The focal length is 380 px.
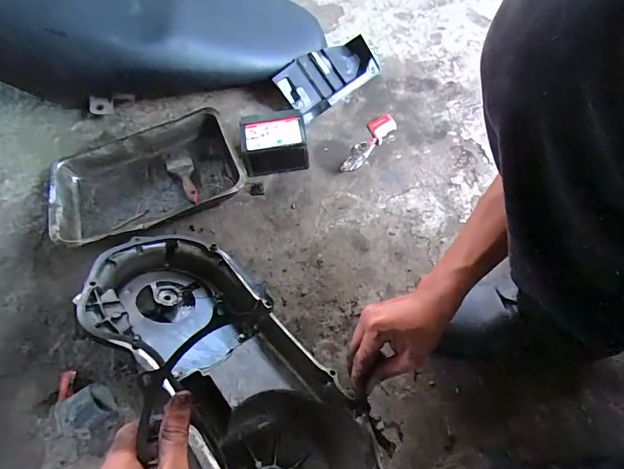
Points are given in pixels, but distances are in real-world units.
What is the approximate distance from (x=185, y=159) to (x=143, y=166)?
0.101 metres

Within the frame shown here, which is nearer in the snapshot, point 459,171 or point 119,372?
point 119,372

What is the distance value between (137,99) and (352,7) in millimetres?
553

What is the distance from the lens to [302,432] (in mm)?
454

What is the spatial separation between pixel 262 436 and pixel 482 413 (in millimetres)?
264

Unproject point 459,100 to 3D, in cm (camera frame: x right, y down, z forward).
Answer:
(28.6, -25.9, 73.3)

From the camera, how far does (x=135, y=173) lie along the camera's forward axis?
0.697 metres

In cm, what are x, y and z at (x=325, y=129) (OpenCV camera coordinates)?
(2.6, -19.7, 71.3)

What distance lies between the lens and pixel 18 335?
562mm

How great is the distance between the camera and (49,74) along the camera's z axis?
0.740 metres

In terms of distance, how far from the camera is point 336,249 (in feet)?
1.943

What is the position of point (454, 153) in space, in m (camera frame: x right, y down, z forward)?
(0.250, -0.143, 0.665)

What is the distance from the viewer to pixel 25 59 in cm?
70.9

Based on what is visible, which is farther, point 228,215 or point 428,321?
point 228,215

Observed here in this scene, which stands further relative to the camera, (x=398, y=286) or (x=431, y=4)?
(x=431, y=4)

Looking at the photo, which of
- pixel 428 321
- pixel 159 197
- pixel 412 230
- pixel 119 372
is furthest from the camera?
pixel 159 197

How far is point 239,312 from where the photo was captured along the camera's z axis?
0.514 meters

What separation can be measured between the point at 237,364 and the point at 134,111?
1.892 feet

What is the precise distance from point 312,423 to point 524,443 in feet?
0.789

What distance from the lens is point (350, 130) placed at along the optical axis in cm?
71.2

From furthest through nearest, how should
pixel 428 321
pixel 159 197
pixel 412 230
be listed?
pixel 159 197 → pixel 412 230 → pixel 428 321

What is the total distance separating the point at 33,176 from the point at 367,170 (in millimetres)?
610

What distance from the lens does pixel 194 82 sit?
791 millimetres
